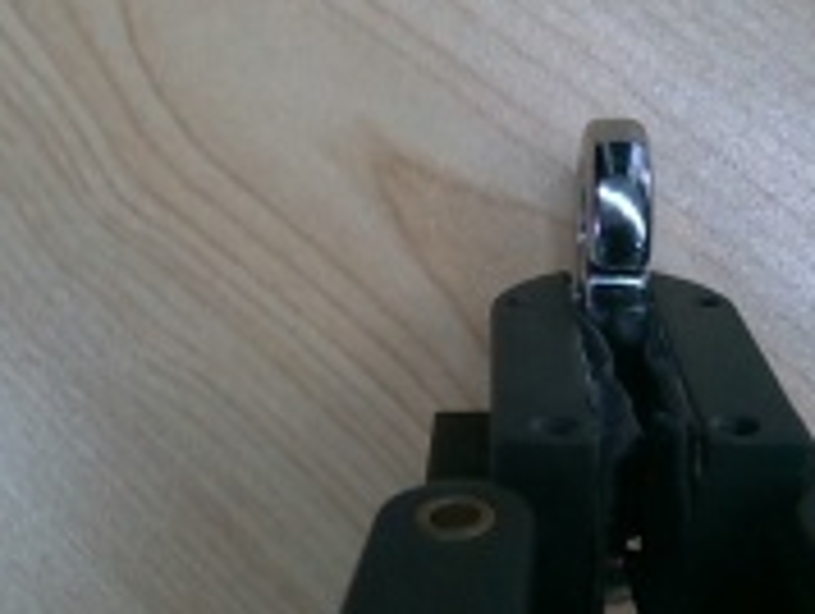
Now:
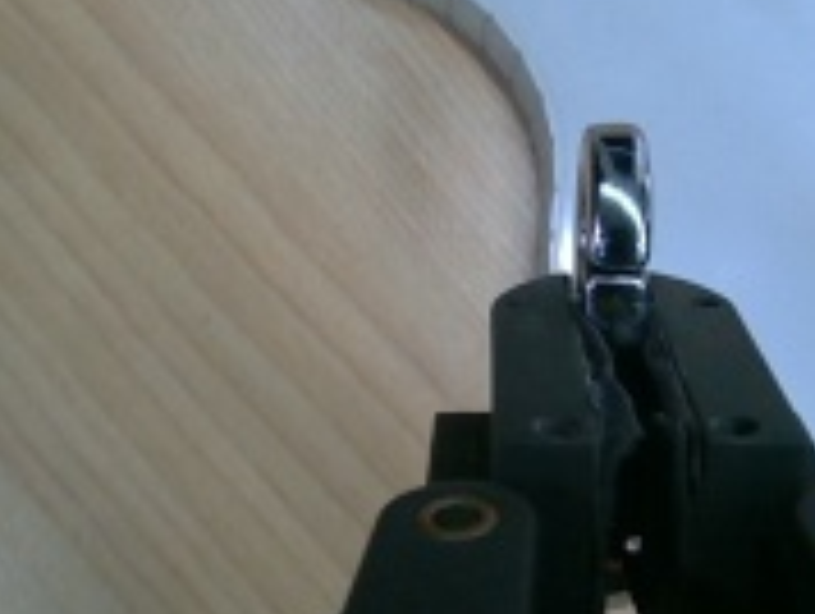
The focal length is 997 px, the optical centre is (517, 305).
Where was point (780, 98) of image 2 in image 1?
out of view
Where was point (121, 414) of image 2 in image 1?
out of view
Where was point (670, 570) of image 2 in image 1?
on the gripper
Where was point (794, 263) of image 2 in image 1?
out of view
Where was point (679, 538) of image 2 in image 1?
on the gripper
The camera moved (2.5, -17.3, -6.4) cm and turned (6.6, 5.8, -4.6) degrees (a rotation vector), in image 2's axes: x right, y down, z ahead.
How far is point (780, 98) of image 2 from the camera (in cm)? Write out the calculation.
In image 1: out of view, so can't triangulate
Depth: about 22.0 cm
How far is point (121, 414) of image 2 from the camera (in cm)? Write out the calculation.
In image 1: out of view, so can't triangulate
Depth: about 20.3 cm
